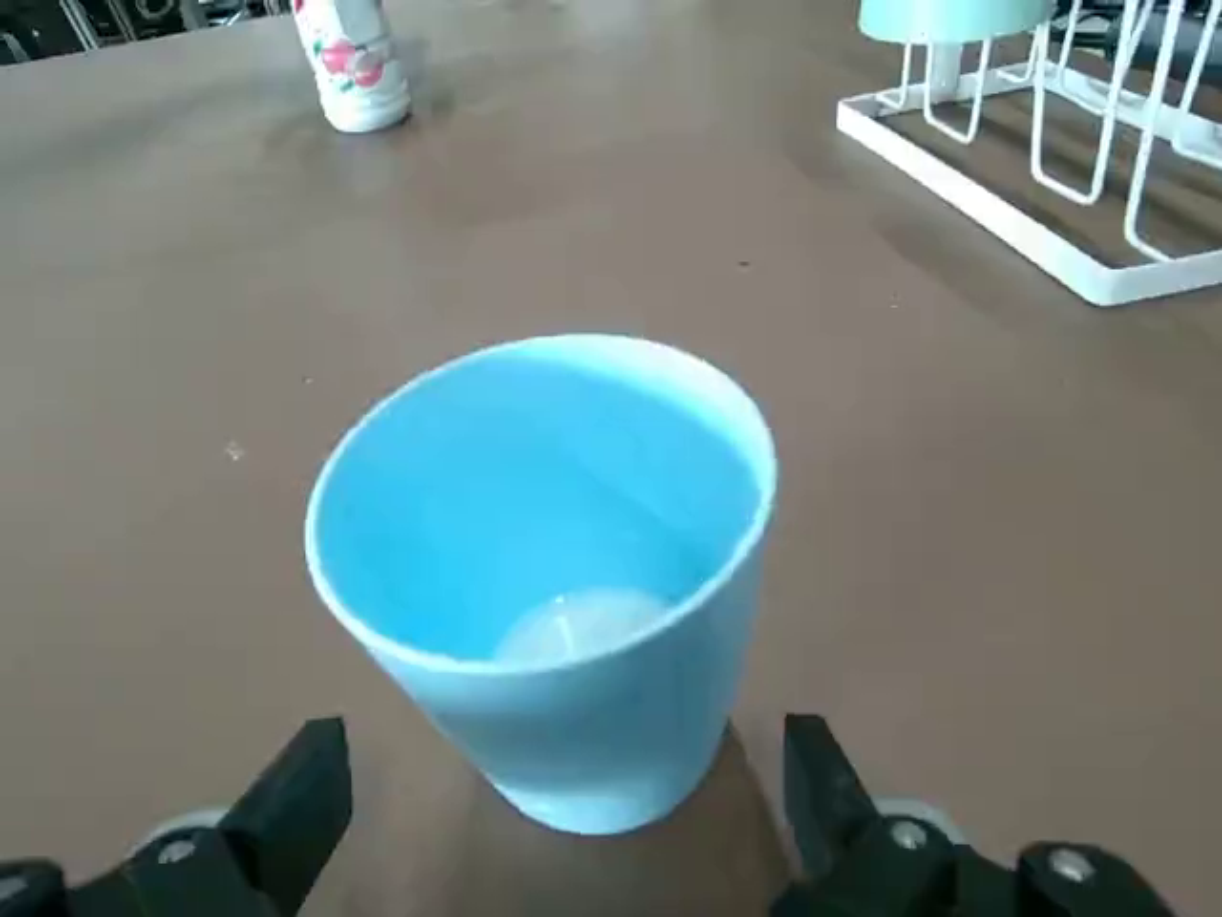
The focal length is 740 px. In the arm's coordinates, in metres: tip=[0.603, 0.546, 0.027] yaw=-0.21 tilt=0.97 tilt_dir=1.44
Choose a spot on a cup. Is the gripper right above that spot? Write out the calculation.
Cup: pixel (550, 575)
Going straight down, the gripper lands at: (586, 763)
Gap right in the picture ≈ -0.007 m
Gap up in the picture ≈ 0.036 m
Picture right, in the arm's axes = (cos(yaw), sin(yaw)) = (cos(-0.21), sin(-0.21)) = (0.978, -0.208)
Picture up, in the arm's axes = (-sin(yaw), cos(yaw)) = (0.208, 0.978)
Move = gap right × picture right + gap up × picture up = -0.007 × (0.978, -0.208) + 0.036 × (0.208, 0.978) = (0.001, 0.037) m
Goal = tip + move = (0.603, 0.546) + (0.001, 0.037) = (0.604, 0.583) m
Length of the move = √(0.001² + 0.037²) = 0.037 m
Lined up (within 0.02 m)? 0.037 ≥ 0.02, so no
